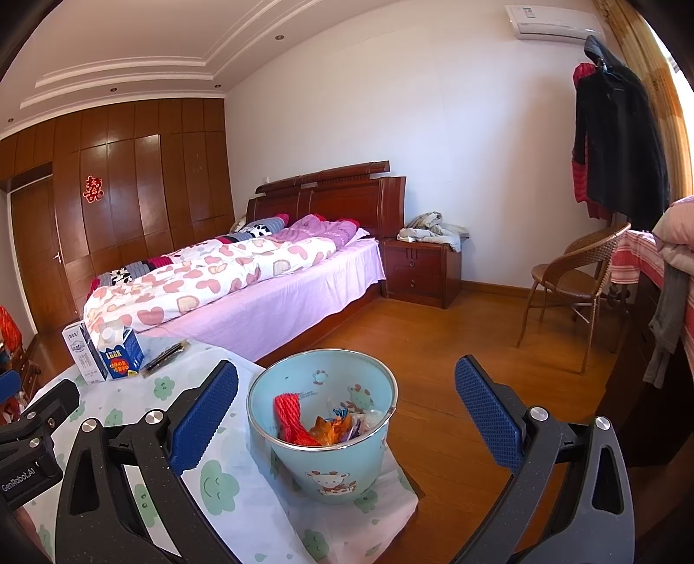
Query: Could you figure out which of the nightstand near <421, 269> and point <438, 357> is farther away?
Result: nightstand near <421, 269>
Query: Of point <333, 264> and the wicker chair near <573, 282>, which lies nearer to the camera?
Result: wicker chair near <573, 282>
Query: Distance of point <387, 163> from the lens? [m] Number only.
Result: 2.01
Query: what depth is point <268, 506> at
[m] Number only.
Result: 0.22
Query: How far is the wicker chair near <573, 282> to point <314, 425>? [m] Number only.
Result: 1.33
